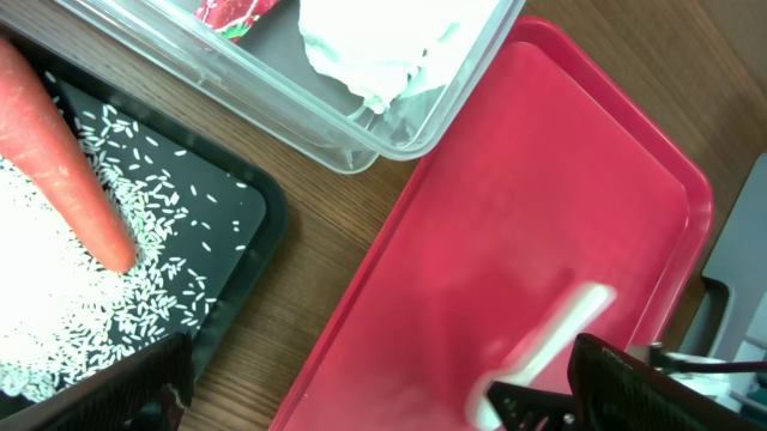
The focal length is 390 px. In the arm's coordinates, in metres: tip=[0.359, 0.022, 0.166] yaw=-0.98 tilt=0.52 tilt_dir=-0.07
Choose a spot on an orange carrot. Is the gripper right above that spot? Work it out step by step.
Orange carrot: pixel (38, 143)
Where the gripper would land: (294, 253)
Gap right in the image ~ -0.125 m
Gap up in the image ~ 0.062 m
Image right, in the arm's axes = (cos(yaw), sin(yaw)) = (cos(-0.98), sin(-0.98)) = (0.557, -0.830)
Image up, in the arm's axes = (-sin(yaw), cos(yaw)) = (0.830, 0.557)
Move = gap right * image right + gap up * image up = -0.125 * (0.557, -0.830) + 0.062 * (0.830, 0.557) = (-0.018, 0.138) m
Goal = tip + move = (0.359, 0.022) + (-0.018, 0.138) = (0.341, 0.160) m
Length of the move = sqrt((-0.018)**2 + 0.138**2) = 0.139 m
Lined up (within 0.02 m)? 0.139 >= 0.02, so no
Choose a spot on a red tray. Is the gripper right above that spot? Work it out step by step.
Red tray: pixel (557, 199)
Where the gripper would land: (294, 253)
Gap right in the image ~ 0.220 m
Gap up in the image ~ 0.039 m
Image right, in the arm's axes = (cos(yaw), sin(yaw)) = (cos(-0.98), sin(-0.98)) = (0.557, -0.830)
Image up, in the arm's axes = (-sin(yaw), cos(yaw)) = (0.830, 0.557)
Move = gap right * image right + gap up * image up = 0.220 * (0.557, -0.830) + 0.039 * (0.830, 0.557) = (0.155, -0.161) m
Goal = tip + move = (0.359, 0.022) + (0.155, -0.161) = (0.514, -0.139) m
Length of the move = sqrt(0.155**2 + (-0.161)**2) = 0.223 m
Lined up (within 0.02 m)? 0.223 >= 0.02, so no
